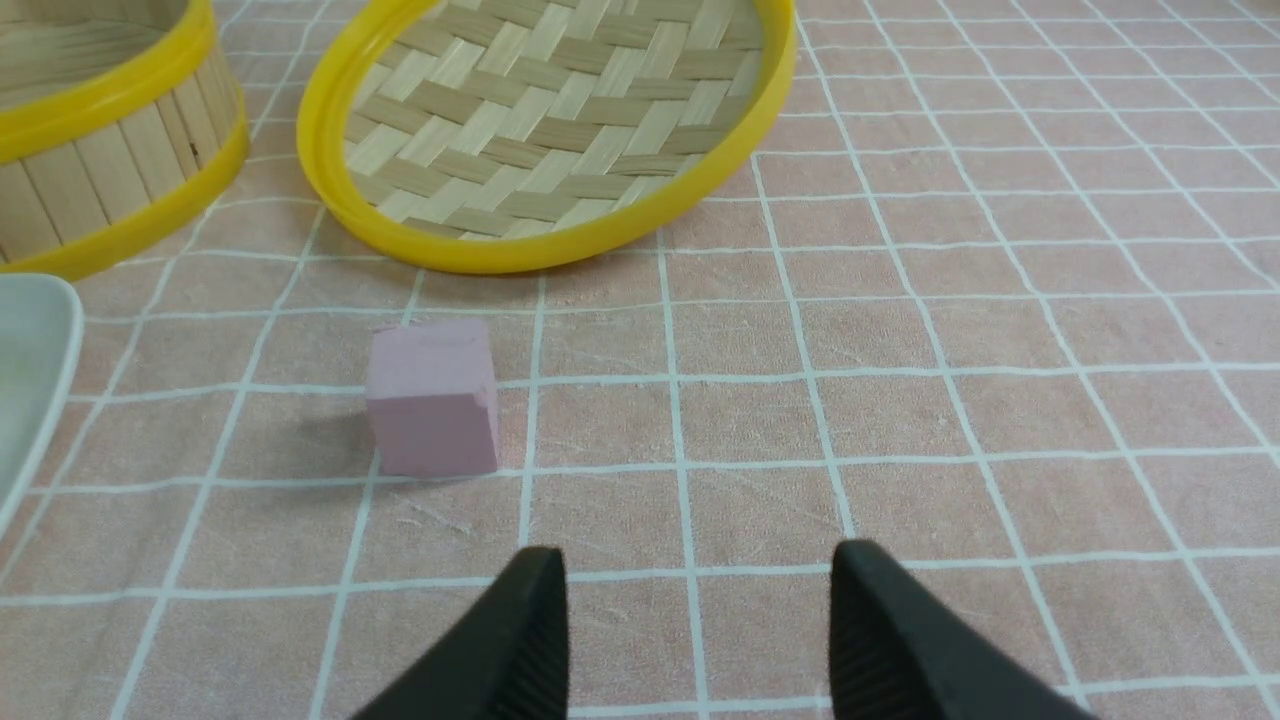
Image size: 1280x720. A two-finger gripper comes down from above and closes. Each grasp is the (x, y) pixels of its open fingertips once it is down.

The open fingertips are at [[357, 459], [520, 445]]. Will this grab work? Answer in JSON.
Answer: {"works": true}

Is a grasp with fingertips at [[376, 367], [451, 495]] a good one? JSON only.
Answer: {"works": true}

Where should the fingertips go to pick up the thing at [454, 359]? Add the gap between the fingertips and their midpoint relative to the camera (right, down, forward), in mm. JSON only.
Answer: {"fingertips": [[350, 423], [534, 412]], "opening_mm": 58, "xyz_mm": [-69, 13, 290]}

